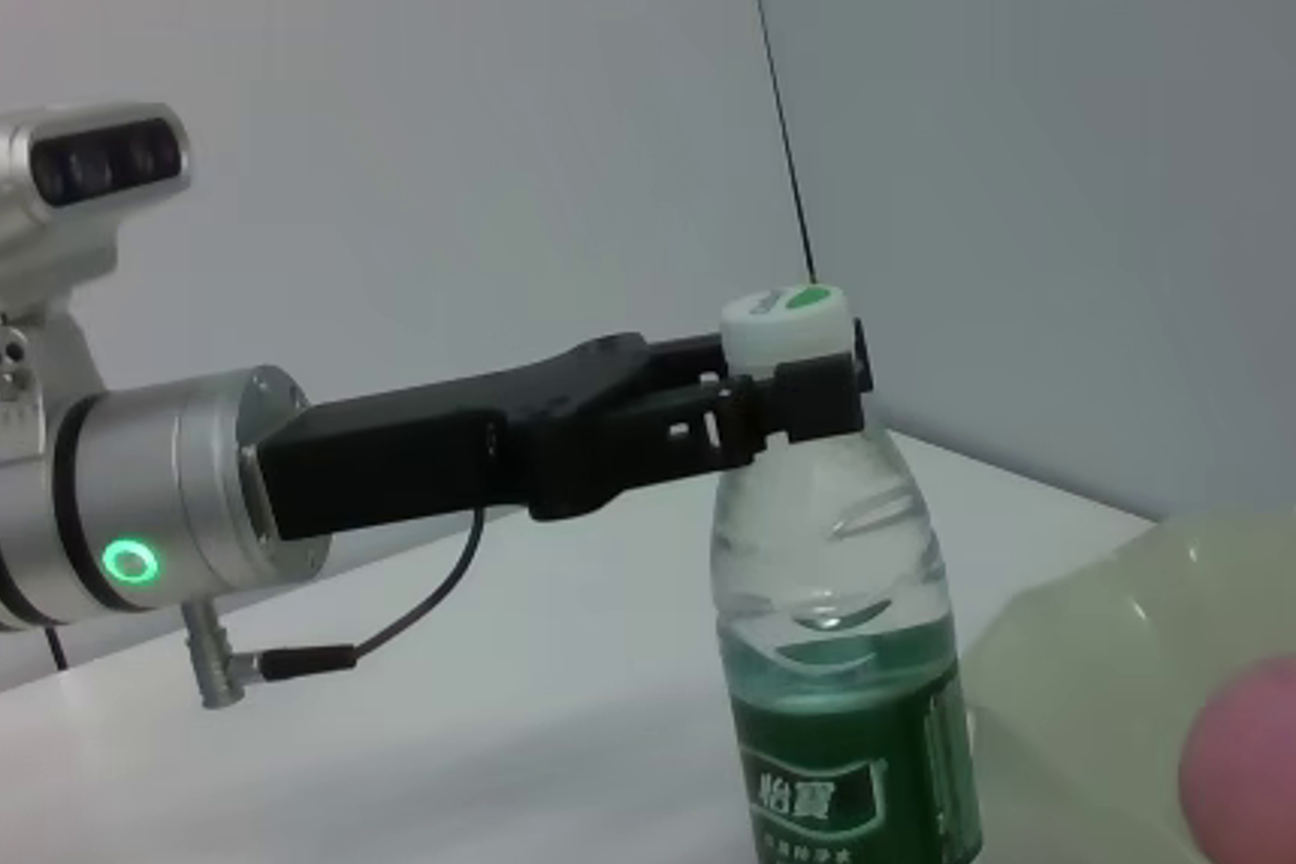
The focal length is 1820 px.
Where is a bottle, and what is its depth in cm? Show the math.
Location: (826, 560)
Endpoints: (737, 733), (961, 698)
Apparent span = √((961 - 737)² + (733 - 698)²) = 227 px
Real span ≈ 5.6 cm
Depth = focal length × real span / apparent span = 1820 × 5.6 / 227 = 44.9 cm
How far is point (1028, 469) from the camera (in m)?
0.81
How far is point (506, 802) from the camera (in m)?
0.61
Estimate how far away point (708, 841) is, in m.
0.56
